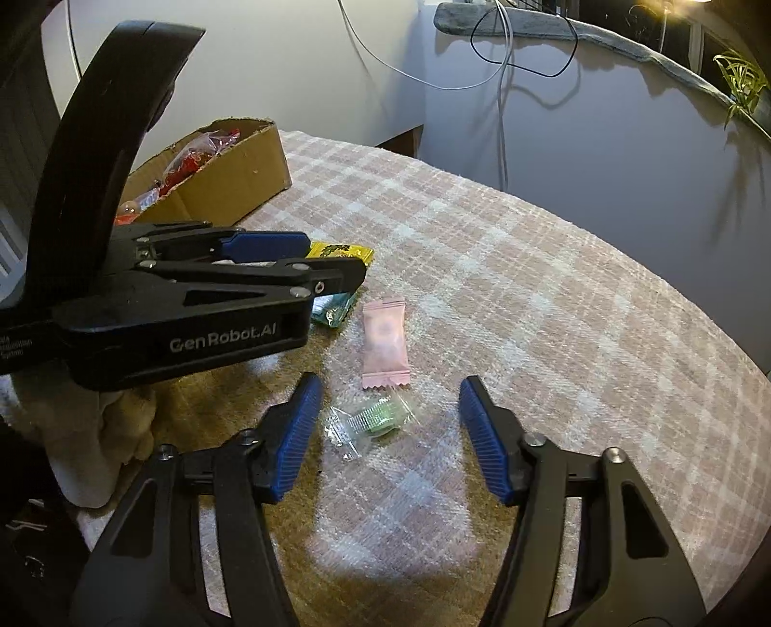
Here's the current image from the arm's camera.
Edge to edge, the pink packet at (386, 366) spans 19 mm.
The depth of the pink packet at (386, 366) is 135 mm.
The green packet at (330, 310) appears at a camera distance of 151 mm.
